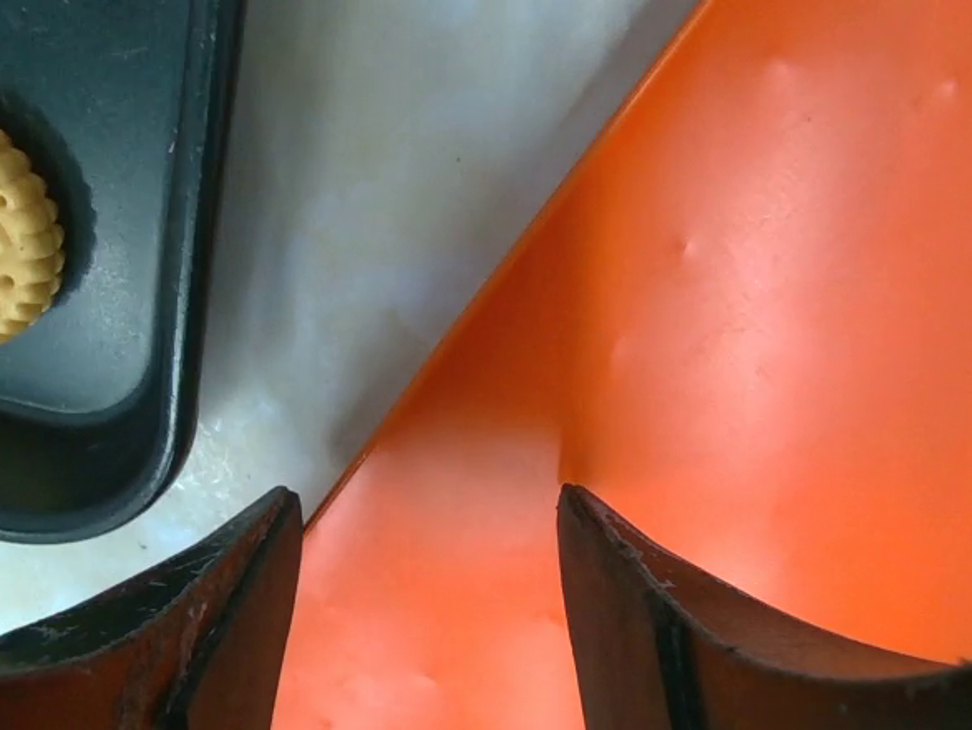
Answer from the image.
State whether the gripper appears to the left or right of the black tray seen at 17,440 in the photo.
right
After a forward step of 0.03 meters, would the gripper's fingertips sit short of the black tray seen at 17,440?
no
